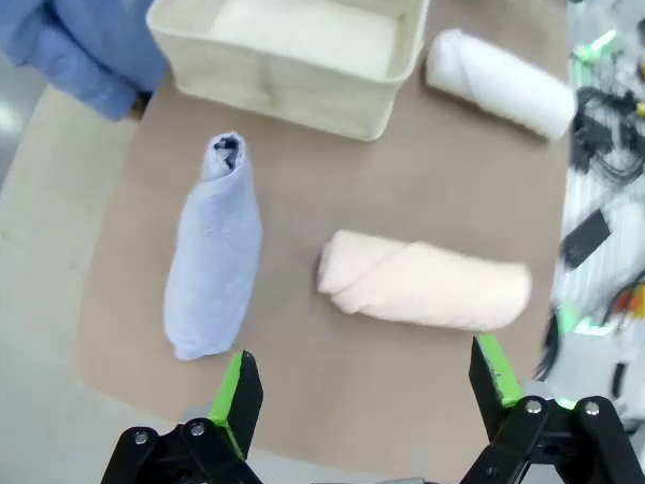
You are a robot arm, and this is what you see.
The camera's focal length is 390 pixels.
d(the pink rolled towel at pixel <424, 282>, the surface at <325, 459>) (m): 0.251
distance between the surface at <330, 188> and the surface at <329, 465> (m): 0.341
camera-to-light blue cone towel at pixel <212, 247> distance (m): 0.313
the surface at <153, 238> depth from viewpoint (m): 0.440
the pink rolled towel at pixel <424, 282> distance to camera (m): 0.380
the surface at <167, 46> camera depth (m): 0.360
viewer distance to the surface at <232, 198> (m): 0.282
